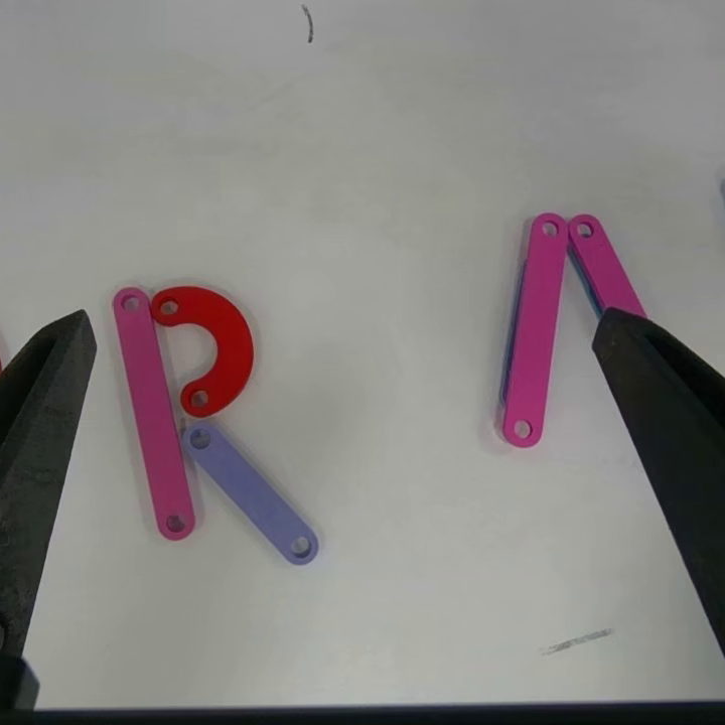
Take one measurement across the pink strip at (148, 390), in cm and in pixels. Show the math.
True size ≈ 13.1 cm
Edge pixels: (128, 288), (179, 539)
Size in the image = sqrt((179 - 128)^2 + (539 - 288)^2) = 256 px
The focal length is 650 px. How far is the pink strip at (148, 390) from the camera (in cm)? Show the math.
Distance = focal length * true size / size in the image = 650 * 13.1 / 256 = 33.3 cm
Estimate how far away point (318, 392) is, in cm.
33.9
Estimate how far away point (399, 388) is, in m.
0.342
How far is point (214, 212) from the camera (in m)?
0.361
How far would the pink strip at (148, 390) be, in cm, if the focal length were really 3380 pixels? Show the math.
Distance = focal length * true size / size in the image = 3380 * 13.1 / 256 = 173.0 cm
